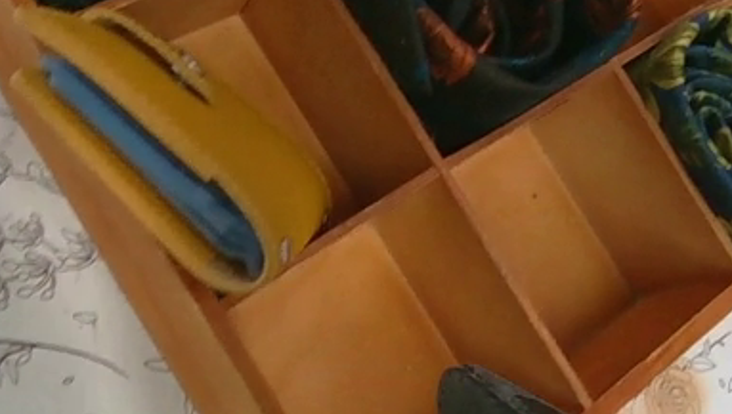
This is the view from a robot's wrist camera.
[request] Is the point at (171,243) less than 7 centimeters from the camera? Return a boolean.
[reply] false
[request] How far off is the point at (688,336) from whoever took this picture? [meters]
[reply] 0.281 meters
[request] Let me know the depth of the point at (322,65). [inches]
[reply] 10.6 inches
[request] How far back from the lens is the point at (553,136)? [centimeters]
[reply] 33.0 centimeters
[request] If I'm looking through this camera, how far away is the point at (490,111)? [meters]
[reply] 0.257 meters
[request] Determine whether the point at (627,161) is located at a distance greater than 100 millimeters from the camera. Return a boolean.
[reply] true
